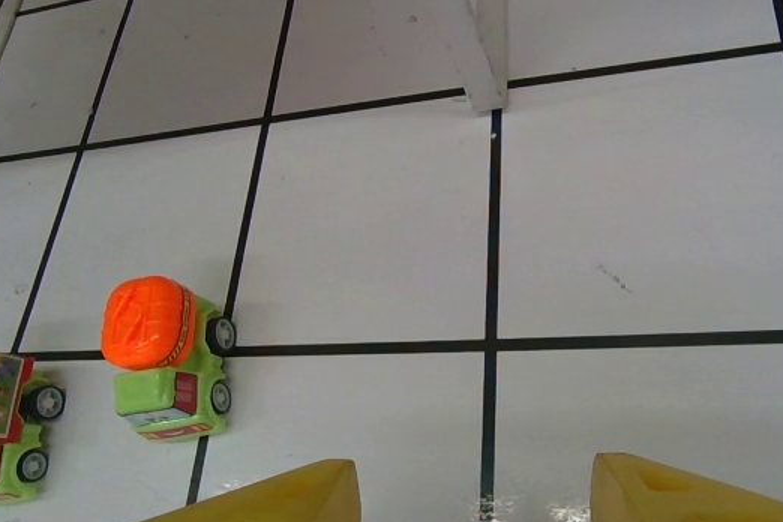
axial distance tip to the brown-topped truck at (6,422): 9.0 centimetres.
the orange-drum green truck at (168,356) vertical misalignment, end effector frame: Down by 3.3 centimetres.
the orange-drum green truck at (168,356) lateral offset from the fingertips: Left by 9.3 centimetres.
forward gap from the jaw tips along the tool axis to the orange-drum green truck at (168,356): 8.4 centimetres.
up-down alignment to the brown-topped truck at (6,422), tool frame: Down by 6.5 centimetres.
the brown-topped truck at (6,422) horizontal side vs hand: Left.
